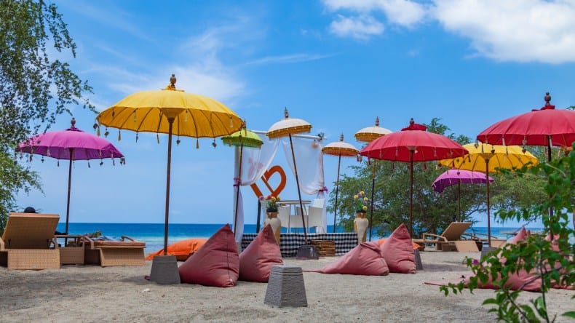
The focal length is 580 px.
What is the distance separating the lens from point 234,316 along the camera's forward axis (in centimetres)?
407

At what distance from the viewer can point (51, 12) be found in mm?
5934

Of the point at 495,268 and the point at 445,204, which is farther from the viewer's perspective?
the point at 445,204

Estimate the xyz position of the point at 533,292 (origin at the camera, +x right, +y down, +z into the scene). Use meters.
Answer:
(2.35, 1.25, 5.53)

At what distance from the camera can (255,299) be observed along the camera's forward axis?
4906mm

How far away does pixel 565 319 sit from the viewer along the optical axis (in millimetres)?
4129

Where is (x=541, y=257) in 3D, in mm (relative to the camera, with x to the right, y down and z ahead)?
(877, 331, 2008)

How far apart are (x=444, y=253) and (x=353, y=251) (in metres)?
5.49

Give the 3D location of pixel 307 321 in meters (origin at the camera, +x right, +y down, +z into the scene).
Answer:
(0.14, 1.09, 3.97)

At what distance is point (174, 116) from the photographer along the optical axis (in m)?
6.29

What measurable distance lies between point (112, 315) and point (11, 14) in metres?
3.00

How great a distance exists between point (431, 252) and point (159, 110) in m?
7.48

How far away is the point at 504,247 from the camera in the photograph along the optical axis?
2125 mm

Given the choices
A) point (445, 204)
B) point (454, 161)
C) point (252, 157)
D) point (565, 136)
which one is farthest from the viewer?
point (445, 204)

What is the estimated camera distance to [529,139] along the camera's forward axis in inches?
305

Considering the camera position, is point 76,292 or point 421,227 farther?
point 421,227

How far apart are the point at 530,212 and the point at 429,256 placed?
9.40 metres

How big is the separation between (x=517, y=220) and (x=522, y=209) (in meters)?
0.08

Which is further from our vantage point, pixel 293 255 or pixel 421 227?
pixel 421 227

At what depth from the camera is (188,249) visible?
9289mm

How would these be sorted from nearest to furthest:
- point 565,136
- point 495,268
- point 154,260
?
1. point 495,268
2. point 154,260
3. point 565,136

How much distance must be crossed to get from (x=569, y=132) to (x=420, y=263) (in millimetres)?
2811

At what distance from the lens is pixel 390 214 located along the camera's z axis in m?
18.5
